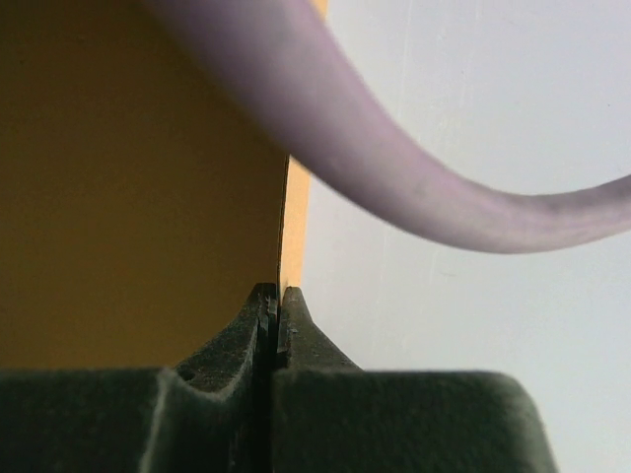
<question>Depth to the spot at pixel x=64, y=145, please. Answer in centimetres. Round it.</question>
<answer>It's 19 cm away.</answer>
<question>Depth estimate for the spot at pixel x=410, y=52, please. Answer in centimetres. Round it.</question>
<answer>Depth: 55 cm.</answer>
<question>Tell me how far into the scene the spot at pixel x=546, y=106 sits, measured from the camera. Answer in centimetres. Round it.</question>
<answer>Its depth is about 53 cm.</answer>
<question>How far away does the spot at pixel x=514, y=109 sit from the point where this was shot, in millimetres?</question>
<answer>540 mm or so.</answer>
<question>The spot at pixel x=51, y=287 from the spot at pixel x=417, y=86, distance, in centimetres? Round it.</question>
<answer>Looks like 49 cm.</answer>
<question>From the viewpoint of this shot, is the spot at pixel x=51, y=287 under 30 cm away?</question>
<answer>Yes.</answer>
